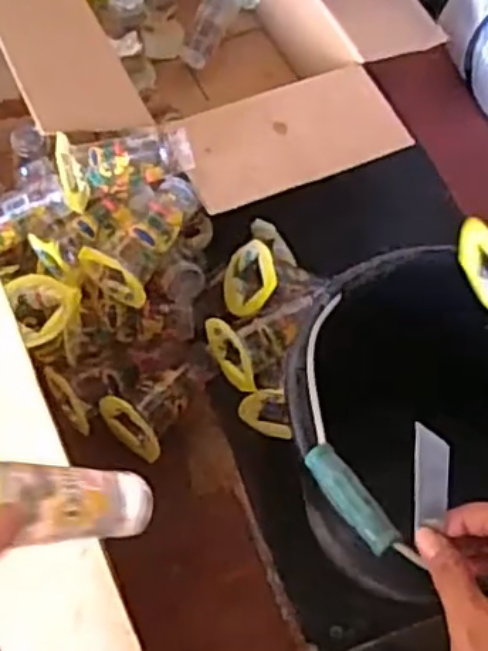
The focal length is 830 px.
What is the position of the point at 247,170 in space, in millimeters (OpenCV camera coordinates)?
(3, -152, 825)

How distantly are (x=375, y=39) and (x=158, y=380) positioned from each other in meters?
0.474

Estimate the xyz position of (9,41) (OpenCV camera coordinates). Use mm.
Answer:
(-234, -281, 833)

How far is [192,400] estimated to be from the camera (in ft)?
2.719

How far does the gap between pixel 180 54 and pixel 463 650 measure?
0.814 meters

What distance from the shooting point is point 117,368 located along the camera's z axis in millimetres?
809

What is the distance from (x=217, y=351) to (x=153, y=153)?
0.646 ft

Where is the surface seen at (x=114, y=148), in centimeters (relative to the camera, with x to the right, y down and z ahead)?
(-12.1, -16.5, 77.9)

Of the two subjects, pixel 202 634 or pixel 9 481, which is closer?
pixel 9 481

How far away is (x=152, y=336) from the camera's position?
0.803 metres

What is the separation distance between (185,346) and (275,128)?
238 millimetres

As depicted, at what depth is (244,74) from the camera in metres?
1.086

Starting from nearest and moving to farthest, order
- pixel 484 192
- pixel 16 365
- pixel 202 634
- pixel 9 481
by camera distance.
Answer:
pixel 9 481 < pixel 16 365 < pixel 202 634 < pixel 484 192

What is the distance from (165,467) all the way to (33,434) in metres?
0.242

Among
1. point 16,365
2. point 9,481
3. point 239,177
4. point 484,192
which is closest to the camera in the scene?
point 9,481

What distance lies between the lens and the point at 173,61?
1.044 meters

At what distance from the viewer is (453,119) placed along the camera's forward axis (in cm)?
102.4

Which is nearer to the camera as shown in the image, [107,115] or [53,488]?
[53,488]

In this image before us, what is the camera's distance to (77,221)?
798 mm

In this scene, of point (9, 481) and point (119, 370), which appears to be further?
point (119, 370)

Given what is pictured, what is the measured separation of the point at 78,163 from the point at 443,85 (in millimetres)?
484

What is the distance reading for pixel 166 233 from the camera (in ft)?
2.532

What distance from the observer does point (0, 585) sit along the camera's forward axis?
1.948 ft
